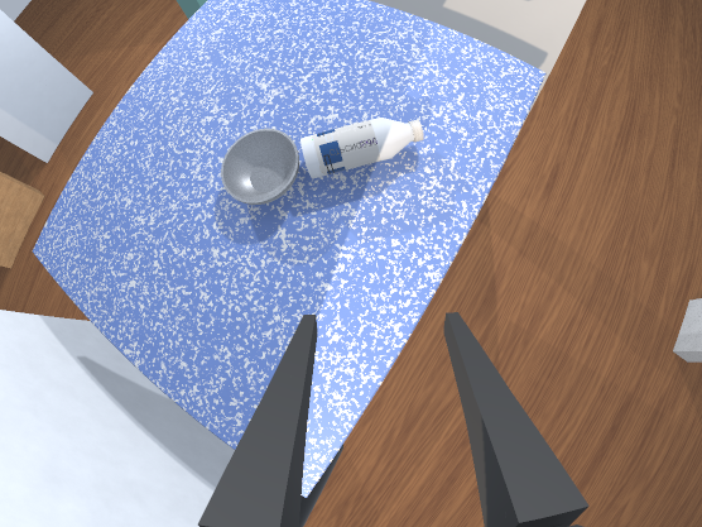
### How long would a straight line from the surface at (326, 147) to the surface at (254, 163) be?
about 13.1 cm

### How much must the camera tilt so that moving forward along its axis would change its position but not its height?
about 77°

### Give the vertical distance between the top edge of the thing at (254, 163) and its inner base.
about 3.9 cm

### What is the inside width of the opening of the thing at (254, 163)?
about 10.8 cm

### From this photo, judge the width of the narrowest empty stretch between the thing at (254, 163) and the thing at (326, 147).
about 0.9 cm

